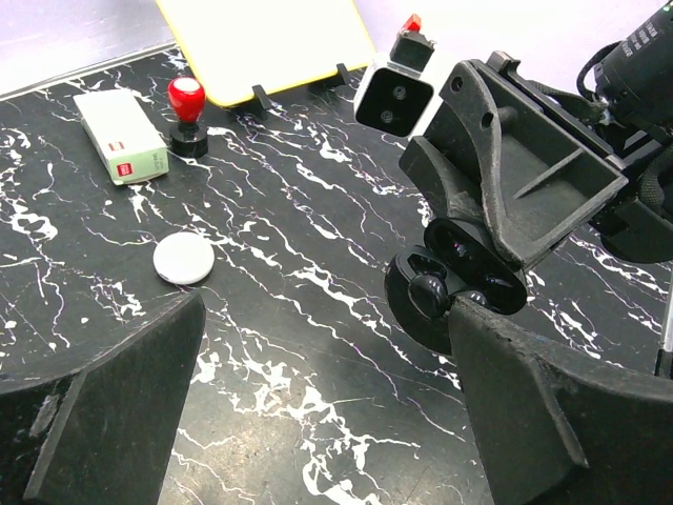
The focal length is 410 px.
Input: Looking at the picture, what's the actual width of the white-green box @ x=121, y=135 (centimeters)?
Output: about 6.0 cm
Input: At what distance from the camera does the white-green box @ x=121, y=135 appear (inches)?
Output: about 15.5 in
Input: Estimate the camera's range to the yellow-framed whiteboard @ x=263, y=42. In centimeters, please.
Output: about 52.0 cm
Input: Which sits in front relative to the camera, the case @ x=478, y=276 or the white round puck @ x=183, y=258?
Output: the case
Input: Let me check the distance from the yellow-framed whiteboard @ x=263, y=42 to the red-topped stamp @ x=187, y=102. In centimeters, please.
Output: about 17.8 cm
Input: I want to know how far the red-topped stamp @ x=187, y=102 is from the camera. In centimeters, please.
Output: about 40.1 cm
